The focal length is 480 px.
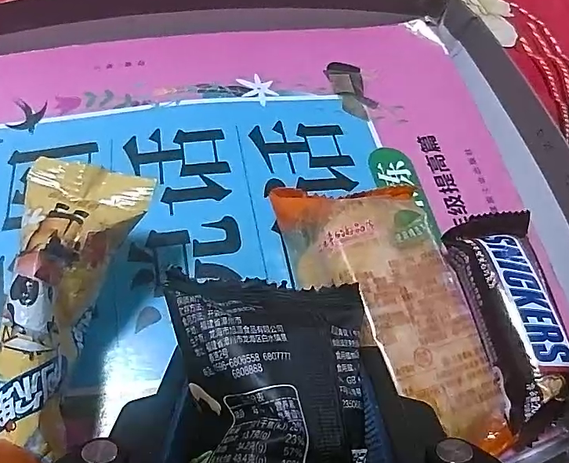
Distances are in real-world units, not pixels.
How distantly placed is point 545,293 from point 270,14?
0.581ft

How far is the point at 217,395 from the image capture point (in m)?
0.10

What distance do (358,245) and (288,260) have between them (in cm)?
2.9

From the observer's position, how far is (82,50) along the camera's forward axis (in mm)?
203

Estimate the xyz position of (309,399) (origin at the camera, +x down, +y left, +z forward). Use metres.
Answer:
(0.036, -0.005, 0.099)

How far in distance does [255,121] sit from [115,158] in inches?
2.31

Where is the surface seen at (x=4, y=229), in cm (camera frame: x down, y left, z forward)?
(-0.1, 10.1, 15.4)

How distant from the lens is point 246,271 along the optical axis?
159mm

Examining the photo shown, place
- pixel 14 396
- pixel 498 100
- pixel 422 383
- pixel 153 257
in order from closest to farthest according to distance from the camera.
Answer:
pixel 14 396
pixel 422 383
pixel 153 257
pixel 498 100

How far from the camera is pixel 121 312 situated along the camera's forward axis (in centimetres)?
14.5

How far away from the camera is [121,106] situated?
190mm

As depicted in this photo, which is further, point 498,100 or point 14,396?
point 498,100

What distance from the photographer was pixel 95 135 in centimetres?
18.0

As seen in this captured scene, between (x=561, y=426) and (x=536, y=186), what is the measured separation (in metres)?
0.11

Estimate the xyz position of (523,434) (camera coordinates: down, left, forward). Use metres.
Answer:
(0.063, -0.074, 0.127)

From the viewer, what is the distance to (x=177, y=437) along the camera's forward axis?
8.5 cm

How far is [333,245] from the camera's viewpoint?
14.4 centimetres

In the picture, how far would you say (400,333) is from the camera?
0.13 metres

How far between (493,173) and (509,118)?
0.03 meters

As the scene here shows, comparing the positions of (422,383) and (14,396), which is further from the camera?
(422,383)

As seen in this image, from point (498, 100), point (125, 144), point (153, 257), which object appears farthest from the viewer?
point (498, 100)

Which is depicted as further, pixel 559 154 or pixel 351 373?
pixel 559 154

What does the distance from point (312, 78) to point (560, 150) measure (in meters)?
0.12
